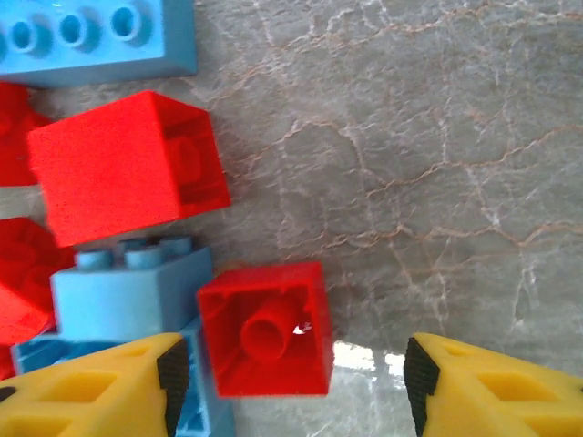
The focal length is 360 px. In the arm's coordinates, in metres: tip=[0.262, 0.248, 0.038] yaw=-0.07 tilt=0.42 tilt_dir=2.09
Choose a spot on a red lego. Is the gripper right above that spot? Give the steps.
Red lego: at (266, 314)
Going straight down, the gripper lands at: (299, 343)
Offset right in the image ≈ -0.009 m
Offset up in the image ≈ 0.008 m
Image right, in the arm's axes = (cos(yaw), sin(yaw)) = (cos(-0.07), sin(-0.07)) = (0.998, -0.070)
Image up, in the arm's axes = (-sin(yaw), cos(yaw)) = (0.070, 0.998)
Move = offset right × image right + offset up × image up = -0.009 × (0.998, -0.070) + 0.008 × (0.070, 0.998) = (-0.008, 0.009) m
Target = tip + move = (0.262, 0.248) + (-0.008, 0.009) = (0.254, 0.257) m
Length of the move = √((-0.008)² + 0.009²) = 0.012 m
Lined up (within 0.02 m)? 0.012 < 0.02, so yes
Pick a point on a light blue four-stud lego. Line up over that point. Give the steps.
Light blue four-stud lego: at (134, 293)
Going straight down, the gripper lands at: (299, 343)
Offset right in the image ≈ -0.041 m
Offset up in the image ≈ 0.015 m
Image right, in the arm's axes = (cos(yaw), sin(yaw)) = (cos(-0.07), sin(-0.07)) = (0.998, -0.070)
Image up, in the arm's axes = (-sin(yaw), cos(yaw)) = (0.070, 0.998)
Move = offset right × image right + offset up × image up = -0.041 × (0.998, -0.070) + 0.015 × (0.070, 0.998) = (-0.040, 0.018) m
Target = tip + move = (0.262, 0.248) + (-0.040, 0.018) = (0.222, 0.266) m
Length of the move = √((-0.040)² + 0.018²) = 0.044 m
Already lined up (within 0.02 m)? 0.044 ≥ 0.02, so no
